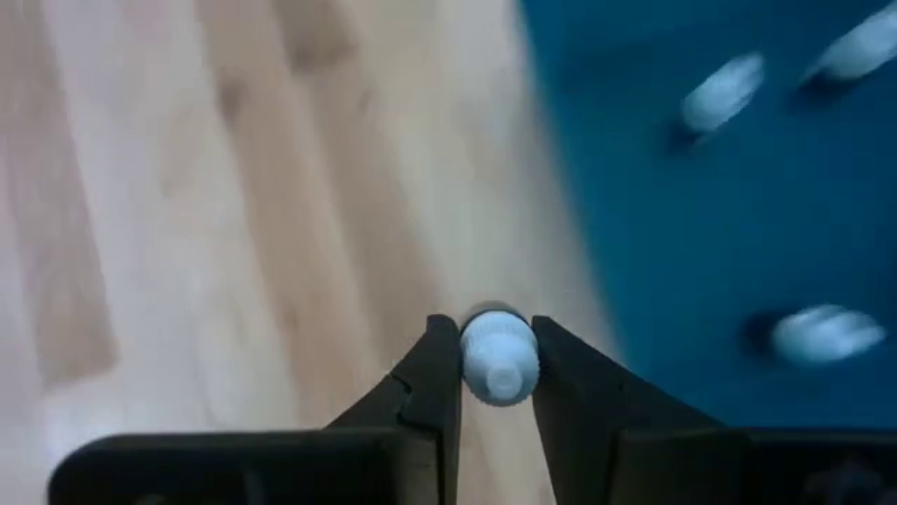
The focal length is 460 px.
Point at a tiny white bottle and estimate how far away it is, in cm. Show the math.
Location: (499, 349)
Endpoints: (497, 310), (503, 405)
Size in the image = √((503 − 497)² + (405 − 310)²) = 95 px
Physical size ≈ 1.9 cm
Distance from the camera = focal length × physical size / size in the image = 460 × 1.9 / 95 = 9.2 cm
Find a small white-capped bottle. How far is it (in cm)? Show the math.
Location: (827, 334)
Endpoints: (820, 306), (834, 360)
Size in the image = √((834 − 820)² + (360 − 306)²) = 56 px
Physical size ≈ 2.0 cm
Distance from the camera = focal length × physical size / size in the image = 460 × 2.0 / 56 = 16.4 cm
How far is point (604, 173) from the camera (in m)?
0.205
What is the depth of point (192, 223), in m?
0.233
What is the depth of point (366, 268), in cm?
21.7
